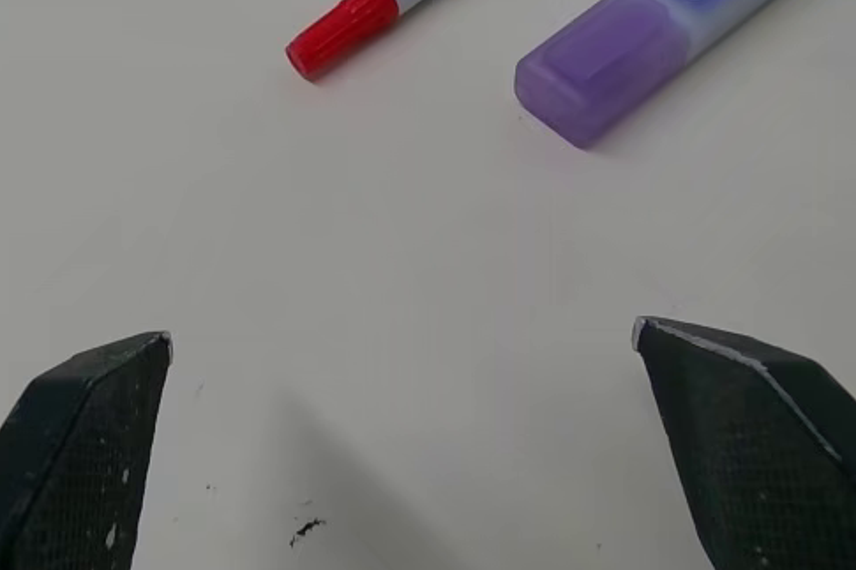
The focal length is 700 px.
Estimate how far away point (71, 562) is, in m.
0.07
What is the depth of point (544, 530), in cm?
12.2
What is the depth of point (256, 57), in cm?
19.6
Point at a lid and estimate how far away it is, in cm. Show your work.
Position in the image: (616, 55)
Opposite edges: (538, 118), (666, 9)
Span in pixels = √((666 − 538)² + (118 − 9)²) = 168 px
Actual span ≈ 3.7 cm
Distance = focal length × actual span / span in pixels = 700 × 3.7 / 168 = 15.4 cm
